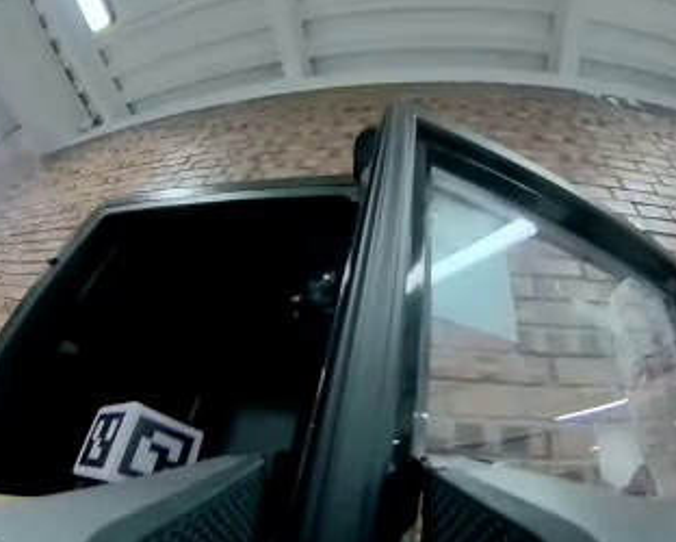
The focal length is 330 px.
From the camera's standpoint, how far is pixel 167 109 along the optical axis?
182.9 cm

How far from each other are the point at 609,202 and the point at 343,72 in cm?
160.8

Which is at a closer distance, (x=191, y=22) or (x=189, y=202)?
(x=189, y=202)

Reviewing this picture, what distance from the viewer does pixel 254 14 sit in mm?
1600

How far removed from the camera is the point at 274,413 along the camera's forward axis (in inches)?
18.42

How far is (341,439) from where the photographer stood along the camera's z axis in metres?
0.094

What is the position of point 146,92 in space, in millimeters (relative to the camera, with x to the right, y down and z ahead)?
(-1390, -1331, 2052)

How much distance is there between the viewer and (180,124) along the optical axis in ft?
5.178

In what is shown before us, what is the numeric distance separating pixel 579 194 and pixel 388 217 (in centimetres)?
20.5

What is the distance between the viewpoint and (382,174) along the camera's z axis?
6.27 inches

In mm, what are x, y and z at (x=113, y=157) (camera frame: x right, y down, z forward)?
(-1197, -630, 1520)

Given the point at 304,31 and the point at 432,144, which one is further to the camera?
the point at 304,31

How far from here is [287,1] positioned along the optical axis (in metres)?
1.471

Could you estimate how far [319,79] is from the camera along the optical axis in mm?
1611

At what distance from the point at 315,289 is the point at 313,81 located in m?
1.697

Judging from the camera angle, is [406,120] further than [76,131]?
No

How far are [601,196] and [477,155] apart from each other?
823mm

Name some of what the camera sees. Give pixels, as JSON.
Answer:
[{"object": "open glass door", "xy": [373, 272]}]
